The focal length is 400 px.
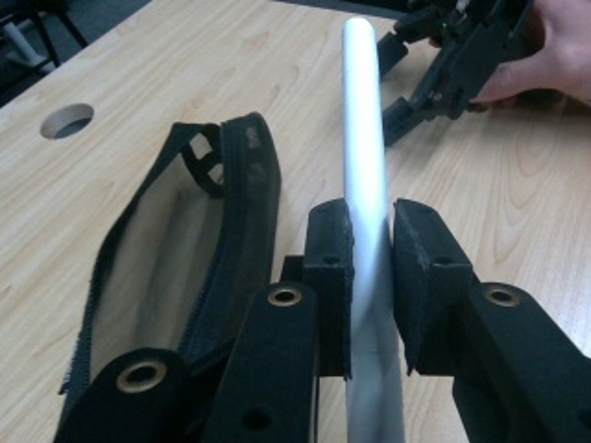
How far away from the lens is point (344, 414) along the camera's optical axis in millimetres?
200

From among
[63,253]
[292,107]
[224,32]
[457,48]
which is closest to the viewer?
[457,48]

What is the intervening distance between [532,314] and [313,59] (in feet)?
1.198

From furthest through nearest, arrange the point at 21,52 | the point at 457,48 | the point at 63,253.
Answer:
the point at 21,52
the point at 63,253
the point at 457,48

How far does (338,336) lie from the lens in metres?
0.080

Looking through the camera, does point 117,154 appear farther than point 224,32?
No

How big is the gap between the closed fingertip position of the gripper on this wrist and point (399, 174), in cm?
18.5

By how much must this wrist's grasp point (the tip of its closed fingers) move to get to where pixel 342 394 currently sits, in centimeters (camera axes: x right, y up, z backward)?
(0.5, -8.2, -9.4)

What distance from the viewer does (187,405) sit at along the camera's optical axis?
0.206ft

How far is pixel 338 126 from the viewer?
0.325 metres

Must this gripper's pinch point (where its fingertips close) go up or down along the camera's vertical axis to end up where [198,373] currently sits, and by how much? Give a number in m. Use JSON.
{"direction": "down", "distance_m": 0.017}

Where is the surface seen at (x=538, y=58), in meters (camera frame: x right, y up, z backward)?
(0.153, 0.103, -0.238)

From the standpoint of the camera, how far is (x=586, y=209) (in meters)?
0.241

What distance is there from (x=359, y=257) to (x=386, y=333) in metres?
0.019

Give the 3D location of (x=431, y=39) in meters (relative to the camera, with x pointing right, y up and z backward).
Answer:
(0.110, 0.147, -0.314)

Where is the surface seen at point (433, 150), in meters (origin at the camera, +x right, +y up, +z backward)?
(0.103, 0.053, -0.293)

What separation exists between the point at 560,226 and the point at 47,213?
14.37 inches

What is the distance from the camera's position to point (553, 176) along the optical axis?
26.0 centimetres

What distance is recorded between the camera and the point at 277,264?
10.14 inches

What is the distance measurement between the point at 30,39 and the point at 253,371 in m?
2.077

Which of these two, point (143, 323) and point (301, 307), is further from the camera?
point (143, 323)

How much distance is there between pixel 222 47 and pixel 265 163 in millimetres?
245

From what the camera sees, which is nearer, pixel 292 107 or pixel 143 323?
pixel 143 323

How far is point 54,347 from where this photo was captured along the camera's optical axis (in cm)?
25.2

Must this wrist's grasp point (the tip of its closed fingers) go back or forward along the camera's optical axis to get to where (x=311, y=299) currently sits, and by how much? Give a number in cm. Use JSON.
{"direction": "back", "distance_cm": 3.9}

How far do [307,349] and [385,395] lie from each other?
0.038 metres

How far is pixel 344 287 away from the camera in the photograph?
0.078 meters
